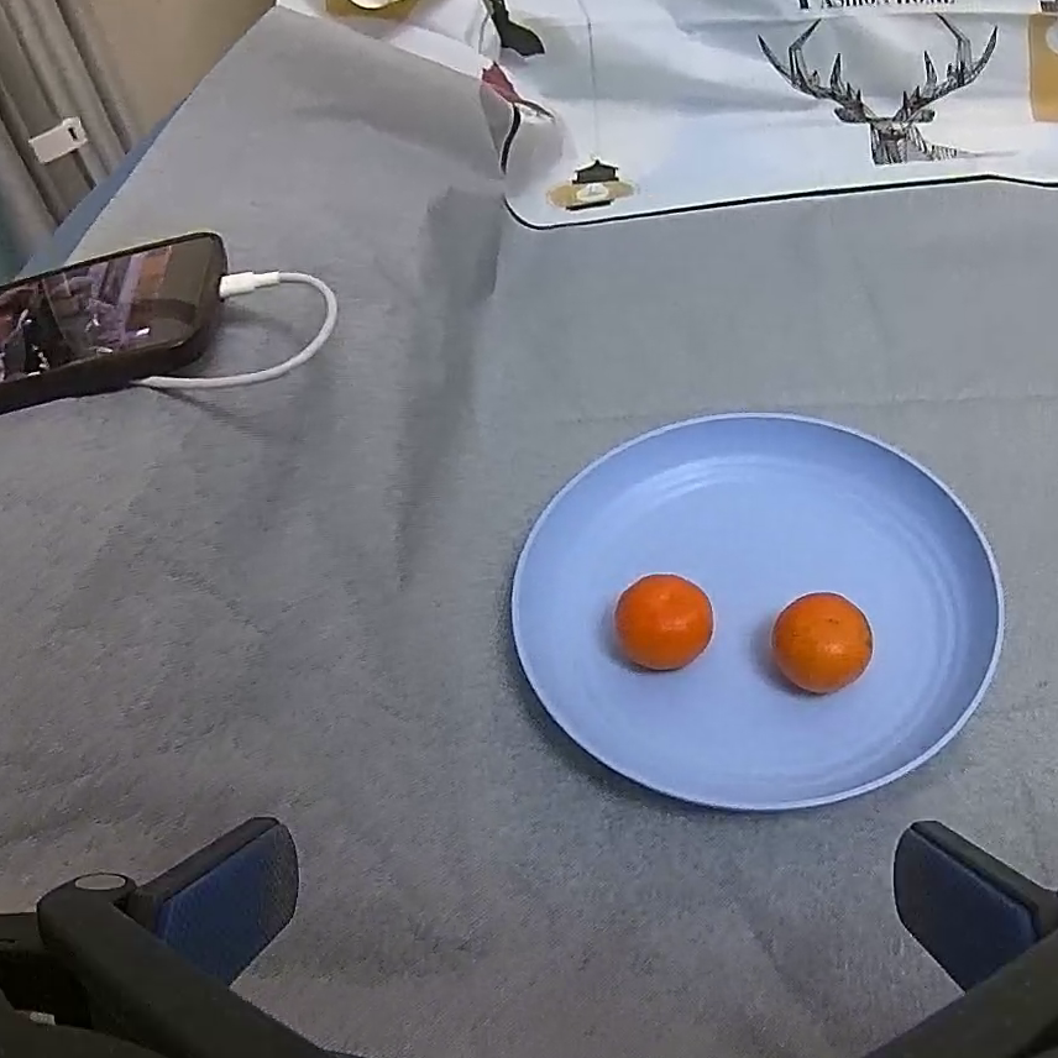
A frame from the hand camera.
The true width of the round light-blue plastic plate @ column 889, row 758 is 7.8 inches.
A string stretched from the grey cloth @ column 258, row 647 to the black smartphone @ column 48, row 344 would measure 5.6 inches.
